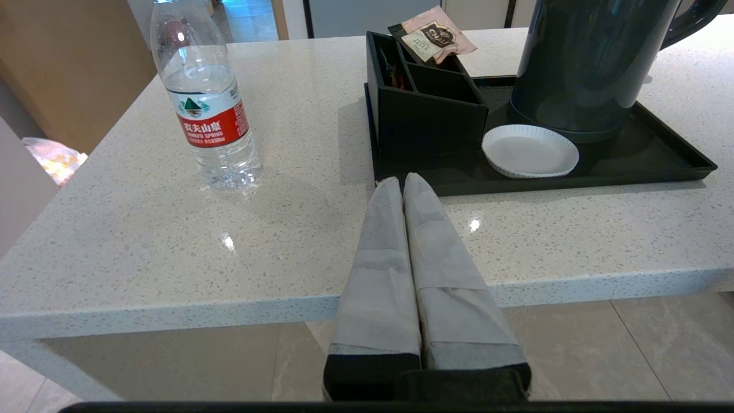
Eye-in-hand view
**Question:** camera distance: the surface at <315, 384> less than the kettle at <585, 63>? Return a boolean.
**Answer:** false

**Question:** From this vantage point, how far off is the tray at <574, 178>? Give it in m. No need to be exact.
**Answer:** roughly 0.39m

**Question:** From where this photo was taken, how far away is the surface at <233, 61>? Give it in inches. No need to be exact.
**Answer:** roughly 27in

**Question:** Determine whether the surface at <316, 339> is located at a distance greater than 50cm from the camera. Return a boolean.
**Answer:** true

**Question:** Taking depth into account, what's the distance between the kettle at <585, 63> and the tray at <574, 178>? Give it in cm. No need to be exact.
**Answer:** roughly 13cm

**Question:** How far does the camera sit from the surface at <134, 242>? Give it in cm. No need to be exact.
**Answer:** roughly 37cm

